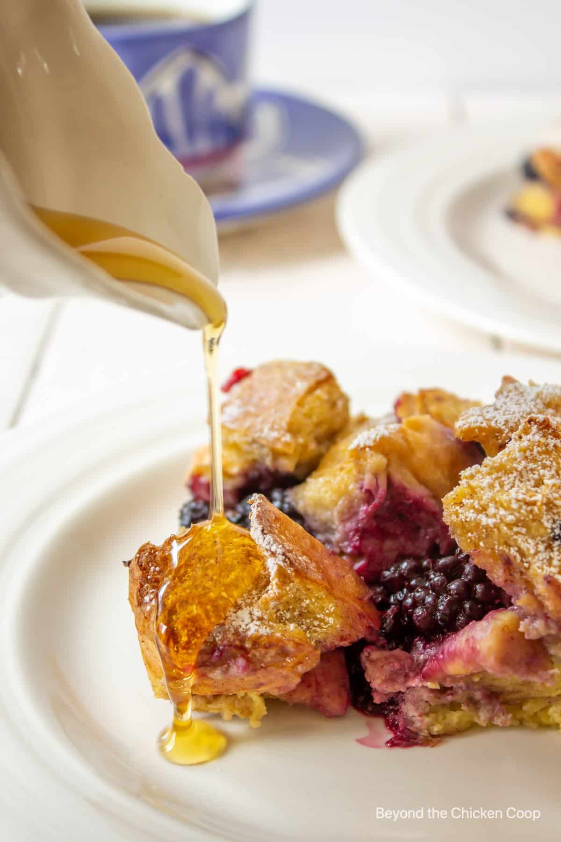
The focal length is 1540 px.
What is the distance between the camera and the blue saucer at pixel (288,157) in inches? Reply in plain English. The camera is separated from the blue saucer at pixel (288,157) by 23.3 inches.
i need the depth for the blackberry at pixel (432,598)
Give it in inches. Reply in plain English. The blackberry at pixel (432,598) is at a depth of 12.2 inches.
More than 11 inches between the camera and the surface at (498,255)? yep
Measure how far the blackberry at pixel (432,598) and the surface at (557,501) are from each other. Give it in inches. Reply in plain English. The Euclidean distance from the blackberry at pixel (432,598) to the surface at (557,501) measures 1.3 inches.
